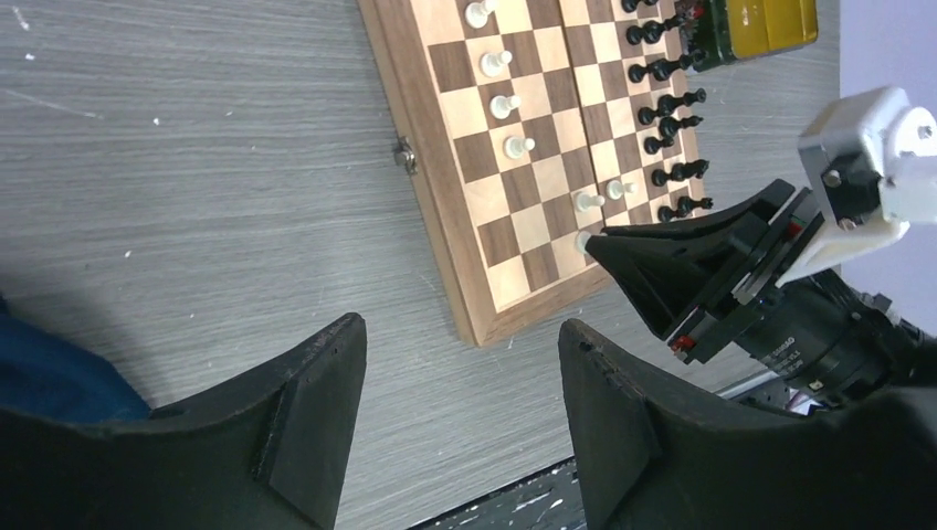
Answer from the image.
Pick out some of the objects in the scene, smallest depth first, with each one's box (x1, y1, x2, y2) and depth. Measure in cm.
dark blue object: [0, 298, 150, 423], 20.7 cm
wooden chessboard: [359, 0, 702, 346], 35.0 cm
black chess piece: [625, 13, 688, 45], 40.3 cm
black chess piece: [648, 50, 706, 82], 41.4 cm
black chess piece: [638, 88, 707, 125], 41.8 cm
black chess piece: [684, 159, 709, 179], 41.9 cm
black chess piece: [659, 116, 704, 137], 42.0 cm
black chess piece: [651, 162, 688, 187], 42.3 cm

